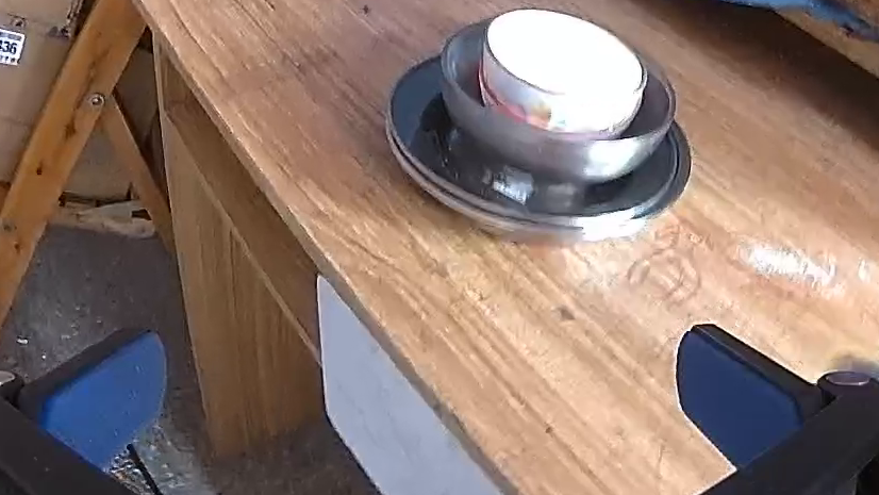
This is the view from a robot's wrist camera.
The gripper's maximum opening is 10cm. Is the small white bowl located at x=557, y=72 too wide to go between the fingers? Answer yes or no. no
Moving the small white bowl located at x=557, y=72 toward the dark bowl located at x=545, y=153: up or down, as seen in the picture? down
